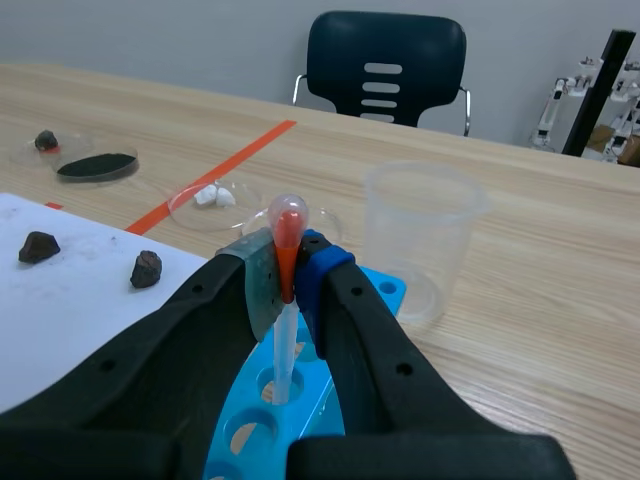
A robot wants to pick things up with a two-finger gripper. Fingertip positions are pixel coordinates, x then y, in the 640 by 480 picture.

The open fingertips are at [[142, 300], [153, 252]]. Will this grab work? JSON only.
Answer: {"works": true}

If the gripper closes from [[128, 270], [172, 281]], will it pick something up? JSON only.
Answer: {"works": true}

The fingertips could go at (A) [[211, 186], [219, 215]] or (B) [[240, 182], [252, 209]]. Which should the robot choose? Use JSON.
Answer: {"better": "A", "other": "misses"}

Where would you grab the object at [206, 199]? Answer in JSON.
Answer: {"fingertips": [[187, 219], [235, 186]]}

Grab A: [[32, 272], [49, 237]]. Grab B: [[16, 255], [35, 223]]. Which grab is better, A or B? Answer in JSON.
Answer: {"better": "A", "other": "slips"}

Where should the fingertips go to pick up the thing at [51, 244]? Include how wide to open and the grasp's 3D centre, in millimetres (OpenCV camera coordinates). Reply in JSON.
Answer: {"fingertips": [[14, 282], [63, 229]], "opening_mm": 68, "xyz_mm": [-233, 13, 315]}

